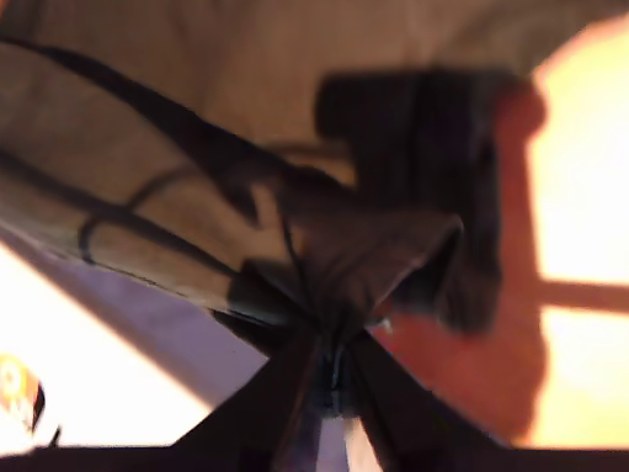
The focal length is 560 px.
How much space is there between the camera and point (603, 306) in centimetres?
23.4

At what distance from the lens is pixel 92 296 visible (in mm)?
325

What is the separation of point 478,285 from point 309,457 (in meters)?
0.160

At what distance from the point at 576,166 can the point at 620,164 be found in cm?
1.6

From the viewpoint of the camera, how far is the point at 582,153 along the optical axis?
0.228 meters

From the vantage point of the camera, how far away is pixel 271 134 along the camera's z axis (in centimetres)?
27.4

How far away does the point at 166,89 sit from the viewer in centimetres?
29.2

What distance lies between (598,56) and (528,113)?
3.4 centimetres

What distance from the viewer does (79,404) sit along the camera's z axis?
328 millimetres

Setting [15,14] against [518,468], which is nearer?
[518,468]

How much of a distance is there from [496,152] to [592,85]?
45 mm

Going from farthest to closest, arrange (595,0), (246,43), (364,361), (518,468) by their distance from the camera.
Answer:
(246,43) > (595,0) > (364,361) > (518,468)

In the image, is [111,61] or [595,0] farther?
[111,61]

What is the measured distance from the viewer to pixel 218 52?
280 millimetres

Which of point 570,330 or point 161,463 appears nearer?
point 161,463

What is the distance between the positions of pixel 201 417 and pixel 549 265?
0.193 meters

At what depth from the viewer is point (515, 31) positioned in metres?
0.230

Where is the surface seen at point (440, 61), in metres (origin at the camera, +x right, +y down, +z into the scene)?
(0.055, -0.077, 0.242)

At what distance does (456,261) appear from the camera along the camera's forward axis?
24.7 centimetres

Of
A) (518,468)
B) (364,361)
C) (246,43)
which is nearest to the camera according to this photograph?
(518,468)

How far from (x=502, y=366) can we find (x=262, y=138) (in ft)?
0.507

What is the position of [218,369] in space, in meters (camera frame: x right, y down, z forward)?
(-0.052, 0.072, 0.306)

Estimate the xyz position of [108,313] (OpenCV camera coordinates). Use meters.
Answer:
(-0.116, 0.044, 0.322)
